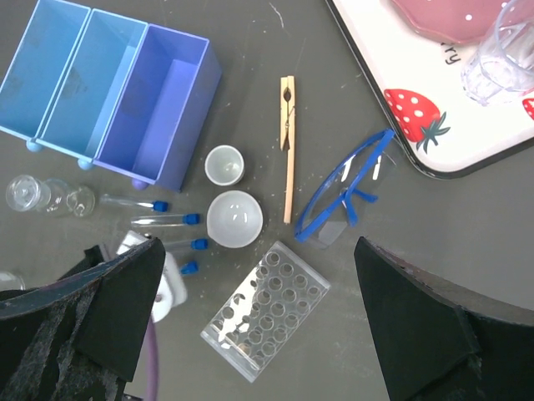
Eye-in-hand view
Could you work out how the white dish seen at x=234, y=220 must move to reach the blue cap seen at x=188, y=269, in terms of the camera's left/right, up/down and forward/back? [millimeters] Positive means right and down and forward. Format: JSON
Answer: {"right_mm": -57, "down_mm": 58, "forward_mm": 7}
The blue three-compartment plastic organiser seen at x=108, y=89 is fixed in place; which horizontal direction should the white dish seen at x=234, y=220 be shifted to reach it? Format: JSON
Answer: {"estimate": "left"}
Is the width of the white dish seen at x=234, y=220 over 30 mm? Format: JSON
Answer: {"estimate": true}
